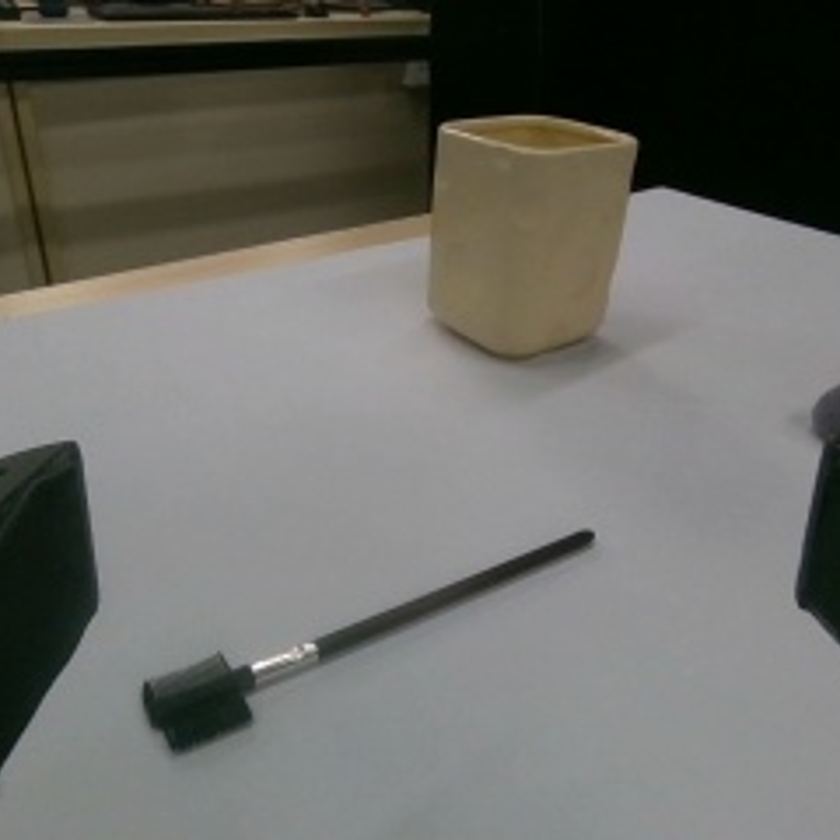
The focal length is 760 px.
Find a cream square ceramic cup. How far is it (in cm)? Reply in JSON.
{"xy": [533, 173], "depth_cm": 34.8}
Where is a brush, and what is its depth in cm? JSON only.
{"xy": [197, 708], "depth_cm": 20.9}
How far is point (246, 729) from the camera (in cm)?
20.8
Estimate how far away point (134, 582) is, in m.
0.256
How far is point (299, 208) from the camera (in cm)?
175.5
